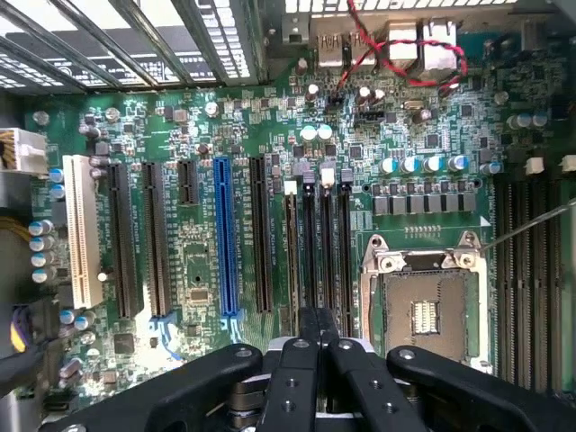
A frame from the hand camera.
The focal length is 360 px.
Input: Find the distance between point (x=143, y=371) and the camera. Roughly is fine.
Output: The distance between the lens and point (x=143, y=371) is 22cm.
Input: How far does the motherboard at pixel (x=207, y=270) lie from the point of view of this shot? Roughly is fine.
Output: By my estimate, the motherboard at pixel (x=207, y=270) is 21cm from the camera.
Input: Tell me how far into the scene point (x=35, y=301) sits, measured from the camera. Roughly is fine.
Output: Point (x=35, y=301) lies at roughly 19cm from the camera.
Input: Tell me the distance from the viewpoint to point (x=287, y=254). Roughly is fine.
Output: Point (x=287, y=254) sits 21cm from the camera.
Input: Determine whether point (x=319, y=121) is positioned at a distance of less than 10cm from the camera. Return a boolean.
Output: False
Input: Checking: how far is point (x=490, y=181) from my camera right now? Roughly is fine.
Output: Point (x=490, y=181) appears at a camera distance of 21cm.
